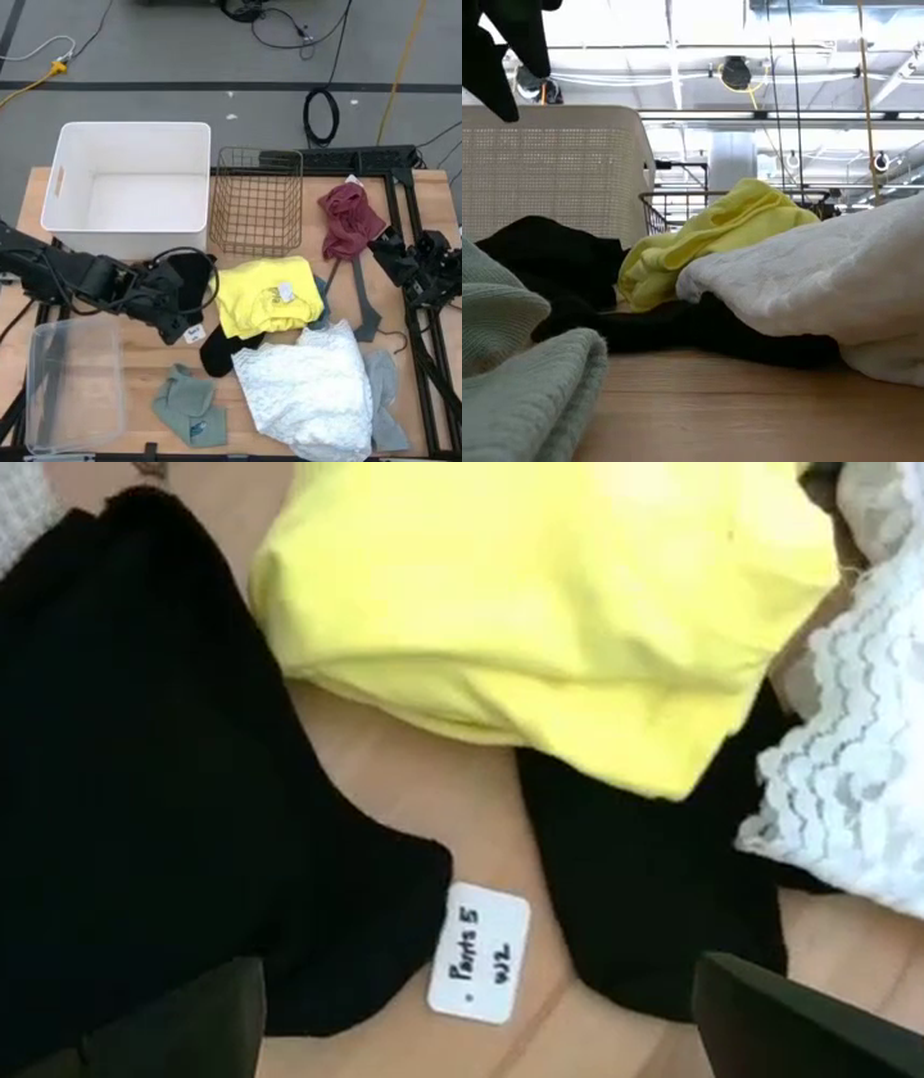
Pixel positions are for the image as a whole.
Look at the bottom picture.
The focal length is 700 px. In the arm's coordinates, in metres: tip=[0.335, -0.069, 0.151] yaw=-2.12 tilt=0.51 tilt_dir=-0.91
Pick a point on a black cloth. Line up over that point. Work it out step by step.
Black cloth: pixel (126, 832)
Where the gripper would land: (361, 960)
Error right in the image ≈ -0.078 m
Error up in the image ≈ 0.040 m
Image right, in the arm's axes = (cos(yaw), sin(yaw)) = (cos(-2.12), sin(-2.12)) = (-0.522, -0.853)
Image up, in the arm's axes = (-sin(yaw), cos(yaw)) = (0.853, -0.522)
Move = error right * image right + error up * image up = -0.078 * (-0.522, -0.853) + 0.040 * (0.853, -0.522) = (0.075, 0.046) m
New position = tip + move = (0.335, -0.069) + (0.075, 0.046) = (0.410, -0.023) m
Length of the move = sqrt(0.075^2 + 0.046^2) = 0.088 m
Lined up before moving (within 0.02 m)? 0.088 >= 0.02, so no
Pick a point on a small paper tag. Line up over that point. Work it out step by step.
Small paper tag: pixel (478, 956)
Where the gripper would land: (361, 960)
Error right in the image ≈ 0.048 m
Error up in the image ≈ 0.000 m
Image right, in the arm's axes = (cos(yaw), sin(yaw)) = (cos(-2.12), sin(-2.12)) = (-0.522, -0.853)
Image up, in the arm's axes = (-sin(yaw), cos(yaw)) = (0.853, -0.522)
Move = error right * image right + error up * image up = 0.048 * (-0.522, -0.853) + 0.000 * (0.853, -0.522) = (-0.025, -0.041) m
New position = tip + move = (0.335, -0.069) + (-0.025, -0.041) = (0.310, -0.110) m
Length of the move = sqrt((-0.025)^2 + (-0.041)^2) = 0.048 m
Lined up before moving (within 0.02 m)? 0.048 >= 0.02, so no
